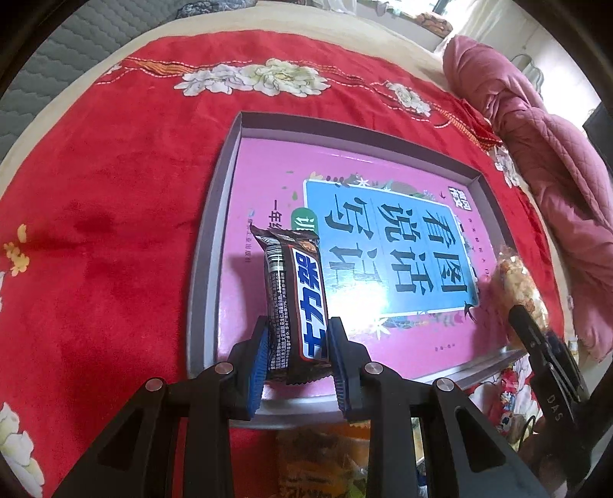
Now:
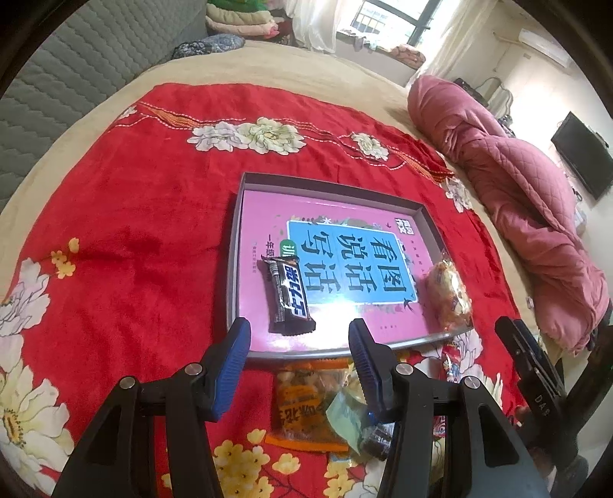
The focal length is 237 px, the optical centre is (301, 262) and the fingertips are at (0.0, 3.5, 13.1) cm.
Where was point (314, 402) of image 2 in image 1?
[333, 490]
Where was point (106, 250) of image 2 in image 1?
[55, 236]
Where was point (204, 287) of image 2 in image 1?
[170, 283]
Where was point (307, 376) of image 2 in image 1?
[324, 449]
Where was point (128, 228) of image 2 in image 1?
[76, 203]
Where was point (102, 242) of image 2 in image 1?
[52, 225]
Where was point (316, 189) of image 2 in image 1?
[346, 138]
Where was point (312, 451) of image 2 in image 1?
out of view
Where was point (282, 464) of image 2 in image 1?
out of view
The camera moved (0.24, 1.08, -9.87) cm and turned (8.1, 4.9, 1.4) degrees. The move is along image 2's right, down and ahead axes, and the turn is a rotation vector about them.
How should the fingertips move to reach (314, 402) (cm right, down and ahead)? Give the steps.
Match in image 1: (333, 490)
Lens distortion: too large to triangulate
Depth ≈ 16.0 cm
Right of the camera ≈ 1.0 cm
Down from the camera ≈ 10.9 cm
Offset = (right, down, depth) − fingertips = (1.0, 10.9, 16.0) − (0.0, 3.5, 13.1) = (1.0, 7.4, 2.9) cm
Between the fingers? no
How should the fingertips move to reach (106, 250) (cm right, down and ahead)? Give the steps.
Match in image 1: (55, 236)
Lens distortion: too large to triangulate
Depth ≈ 19.4 cm
Right of the camera ≈ -21.5 cm
Down from the camera ≈ -1.3 cm
Offset = (right, down, depth) − fingertips = (-21.5, -1.3, 19.4) − (0.0, 3.5, 13.1) = (-21.5, -4.8, 6.3) cm
Between the fingers? no
